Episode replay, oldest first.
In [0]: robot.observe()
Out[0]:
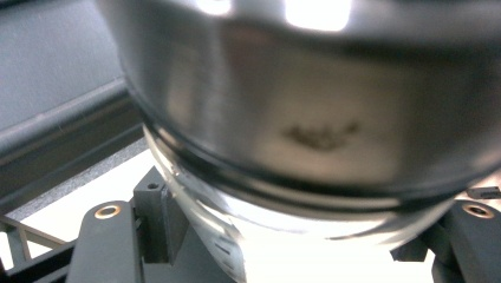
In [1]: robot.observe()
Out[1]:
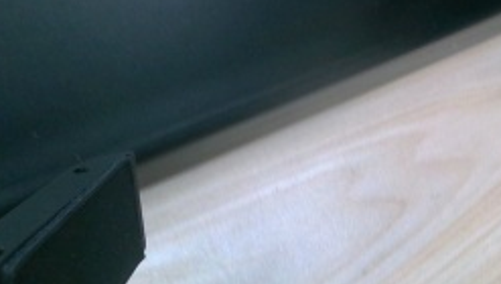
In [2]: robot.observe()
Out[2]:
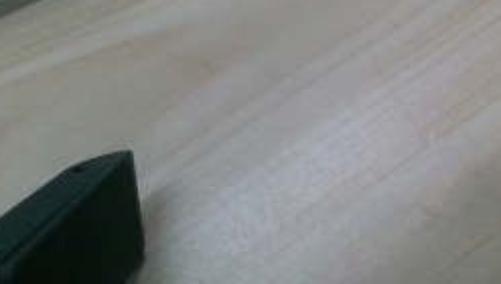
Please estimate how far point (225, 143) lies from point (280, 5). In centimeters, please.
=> 6.1
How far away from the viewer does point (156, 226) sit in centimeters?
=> 13.6
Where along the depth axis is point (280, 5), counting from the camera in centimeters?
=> 17.0
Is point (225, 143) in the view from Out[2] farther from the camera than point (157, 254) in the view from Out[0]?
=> yes
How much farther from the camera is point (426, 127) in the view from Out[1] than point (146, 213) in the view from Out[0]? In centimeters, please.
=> 12.7
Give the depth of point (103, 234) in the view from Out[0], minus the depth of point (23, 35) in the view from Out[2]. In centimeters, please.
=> -11.2
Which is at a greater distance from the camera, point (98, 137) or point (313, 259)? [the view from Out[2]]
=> point (98, 137)
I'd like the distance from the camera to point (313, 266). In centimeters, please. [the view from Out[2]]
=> 12.7
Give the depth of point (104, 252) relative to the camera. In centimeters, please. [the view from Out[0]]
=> 5.7
